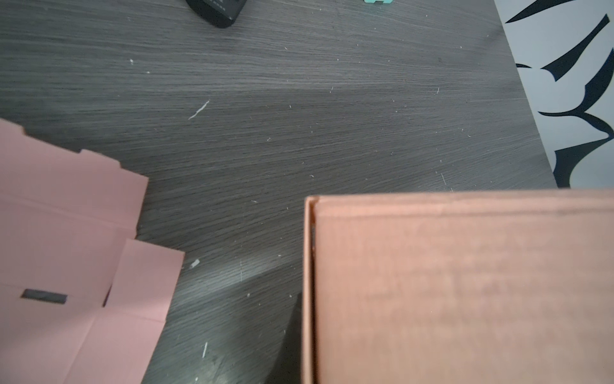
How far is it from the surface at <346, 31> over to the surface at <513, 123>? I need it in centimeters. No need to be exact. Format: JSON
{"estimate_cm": 40}
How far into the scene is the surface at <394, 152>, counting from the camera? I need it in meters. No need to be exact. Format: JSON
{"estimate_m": 0.27}
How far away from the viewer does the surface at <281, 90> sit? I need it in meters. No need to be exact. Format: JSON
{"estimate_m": 0.22}
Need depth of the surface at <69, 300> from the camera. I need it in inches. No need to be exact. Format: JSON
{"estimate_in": 5}
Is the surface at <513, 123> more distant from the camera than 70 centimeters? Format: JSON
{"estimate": false}
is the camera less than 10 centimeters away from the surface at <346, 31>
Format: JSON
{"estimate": false}
